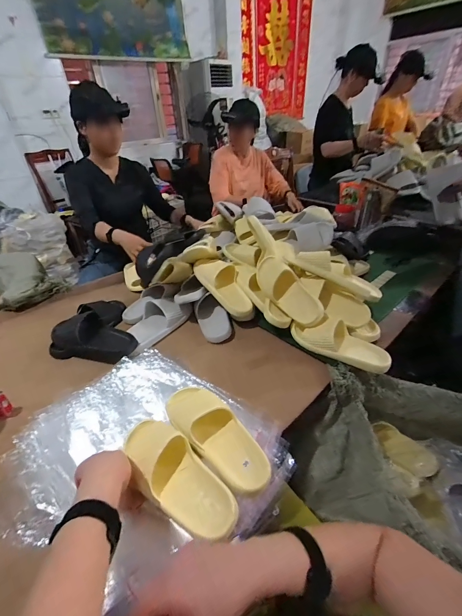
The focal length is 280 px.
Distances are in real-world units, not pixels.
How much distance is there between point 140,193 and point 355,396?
4.896ft

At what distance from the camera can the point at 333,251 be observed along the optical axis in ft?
3.819

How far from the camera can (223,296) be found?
87.7cm

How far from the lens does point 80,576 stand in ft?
0.916

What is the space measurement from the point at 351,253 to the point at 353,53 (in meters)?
1.835

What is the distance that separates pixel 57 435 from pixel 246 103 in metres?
1.855

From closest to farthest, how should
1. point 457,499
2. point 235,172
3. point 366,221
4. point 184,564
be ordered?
point 184,564
point 457,499
point 366,221
point 235,172

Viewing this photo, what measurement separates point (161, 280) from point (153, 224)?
85.3cm

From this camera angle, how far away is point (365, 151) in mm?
2136

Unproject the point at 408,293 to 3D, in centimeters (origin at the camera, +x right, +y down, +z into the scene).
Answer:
(74.9, -6.2, 117.7)

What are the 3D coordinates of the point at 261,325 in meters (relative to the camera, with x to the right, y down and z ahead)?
(0.096, 0.054, 0.877)

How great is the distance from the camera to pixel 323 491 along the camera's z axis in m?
0.640

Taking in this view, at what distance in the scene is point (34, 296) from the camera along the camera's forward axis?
1.054 meters

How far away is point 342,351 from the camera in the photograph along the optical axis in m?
0.708

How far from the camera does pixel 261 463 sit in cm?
49.3

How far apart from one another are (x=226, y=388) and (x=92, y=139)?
1.236 m

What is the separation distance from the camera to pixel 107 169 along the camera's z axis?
4.341 feet

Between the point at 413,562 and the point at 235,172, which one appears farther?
the point at 235,172

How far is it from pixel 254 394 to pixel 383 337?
0.630 metres

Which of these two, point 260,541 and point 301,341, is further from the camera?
point 301,341

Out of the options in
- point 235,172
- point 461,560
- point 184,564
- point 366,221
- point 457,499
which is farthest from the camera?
point 235,172

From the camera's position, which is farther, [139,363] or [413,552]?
[139,363]

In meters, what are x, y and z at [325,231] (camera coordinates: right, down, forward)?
(0.341, -0.277, 1.012)
